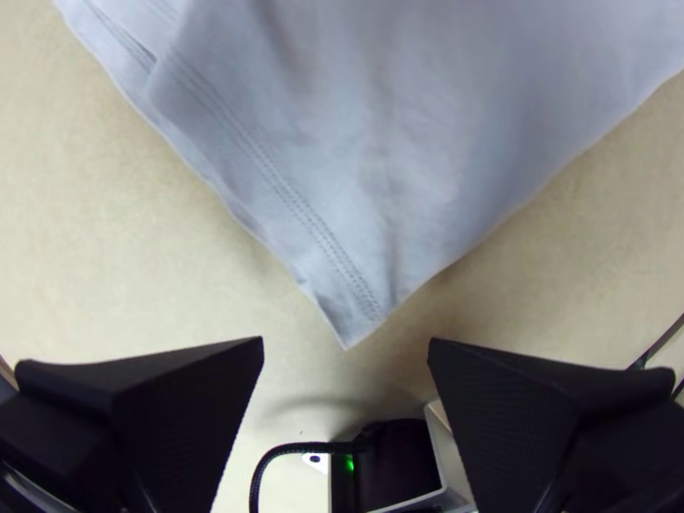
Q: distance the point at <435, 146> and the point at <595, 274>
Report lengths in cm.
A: About 11.4 cm
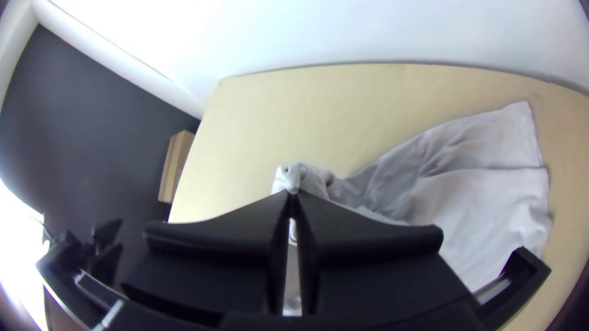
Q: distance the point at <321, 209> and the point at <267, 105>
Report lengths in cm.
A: About 46.6 cm
